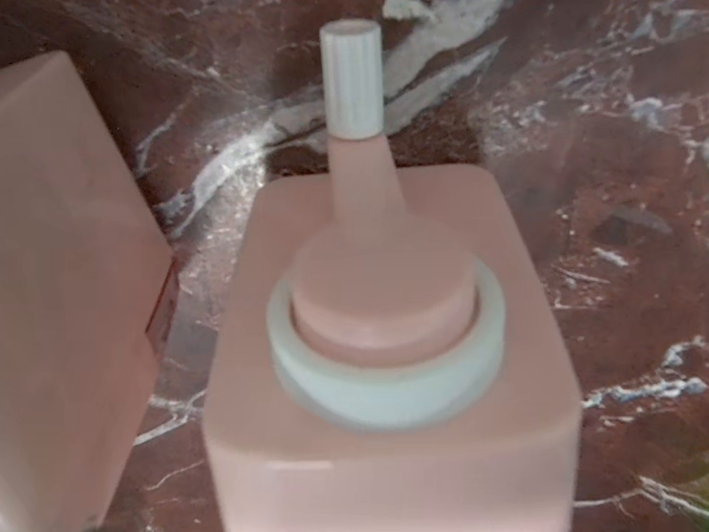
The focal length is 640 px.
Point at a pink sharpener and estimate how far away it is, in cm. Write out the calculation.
Position in the image: (397, 433)
Opposite edges: (214, 354), (577, 384)
Span in pixels = √((577 − 214)² + (384 − 354)²) = 364 px
Actual span ≈ 5.3 cm
Depth = focal length × actual span ÷ span in pixels = 640 × 5.3 ÷ 364 = 9.3 cm
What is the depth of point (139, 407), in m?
0.123
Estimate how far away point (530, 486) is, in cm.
8.6
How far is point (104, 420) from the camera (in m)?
0.110
